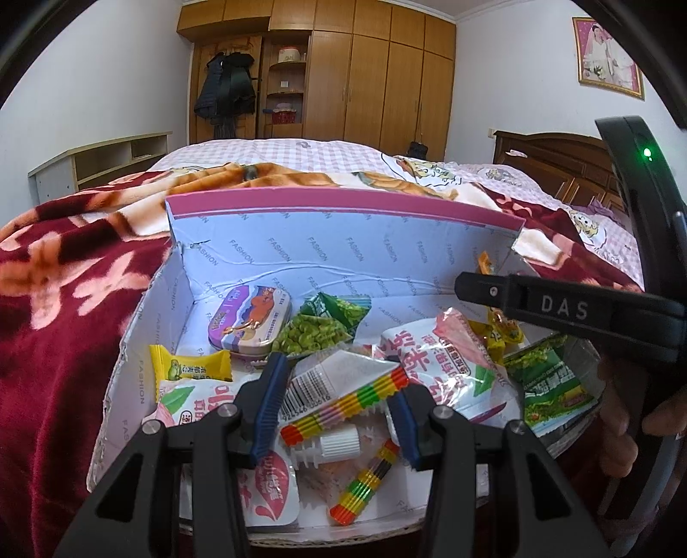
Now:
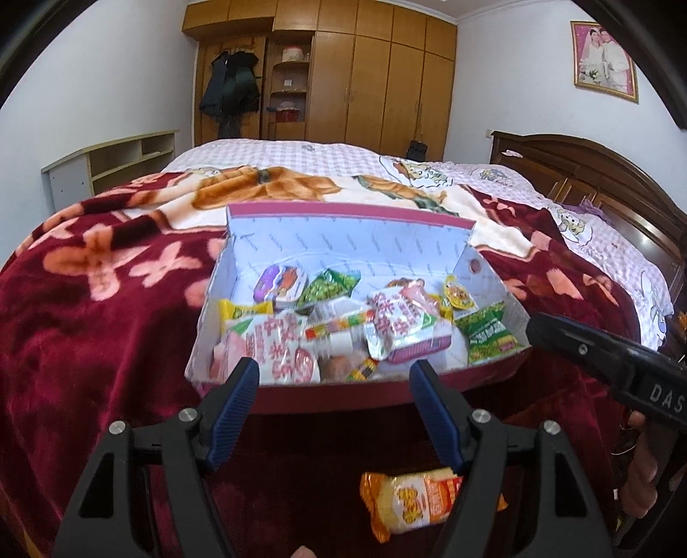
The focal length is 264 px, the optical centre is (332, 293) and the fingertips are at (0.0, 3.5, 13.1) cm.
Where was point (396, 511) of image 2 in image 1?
out of view
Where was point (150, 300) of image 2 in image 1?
[79, 336]
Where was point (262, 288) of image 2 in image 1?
[220, 324]
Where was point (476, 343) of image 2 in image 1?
[534, 397]
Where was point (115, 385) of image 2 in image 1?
[36, 456]
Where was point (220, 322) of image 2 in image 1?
[154, 381]
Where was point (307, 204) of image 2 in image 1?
[285, 192]
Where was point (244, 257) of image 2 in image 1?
[200, 274]
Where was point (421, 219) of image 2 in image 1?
[456, 215]
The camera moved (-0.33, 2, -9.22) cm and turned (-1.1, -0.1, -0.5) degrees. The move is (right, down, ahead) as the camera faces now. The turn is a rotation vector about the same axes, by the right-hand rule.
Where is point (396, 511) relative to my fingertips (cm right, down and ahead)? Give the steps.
In image 1: out of view, so can't triangulate
Depth ≈ 11.6 cm
Right of the camera ≈ 4.0 cm
Down from the camera ≈ 13.3 cm
Offset = (right, down, depth) − fingertips = (4.0, 13.3, 11.6) − (0.0, 3.5, 13.1) = (4.0, 9.8, -1.5) cm
Between the fingers? no
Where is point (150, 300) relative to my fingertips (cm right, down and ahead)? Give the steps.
In image 1: (79, 336)
Lens distortion: too large to triangulate
Depth ≈ 21.2 cm
Right of the camera ≈ -17.6 cm
Down from the camera ≈ 0.7 cm
Offset = (right, down, depth) − fingertips = (-17.6, 0.7, 21.2) − (0.0, 3.5, 13.1) = (-17.6, -2.8, 8.1) cm
Between the fingers? no
